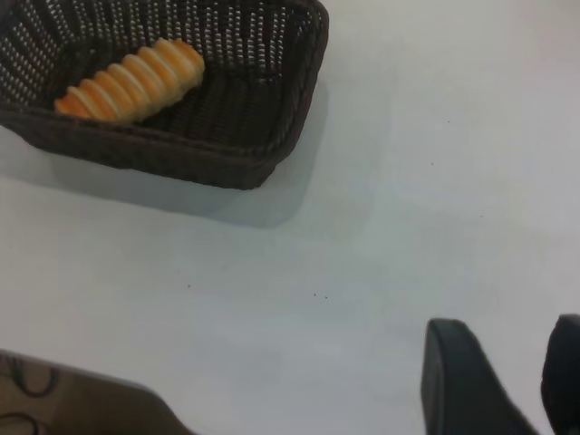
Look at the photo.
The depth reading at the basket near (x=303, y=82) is 459 millimetres.
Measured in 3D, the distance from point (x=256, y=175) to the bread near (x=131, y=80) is 150 millimetres.
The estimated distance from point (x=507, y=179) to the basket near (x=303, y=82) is 216 millimetres.
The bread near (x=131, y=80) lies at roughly 494 millimetres from the camera.
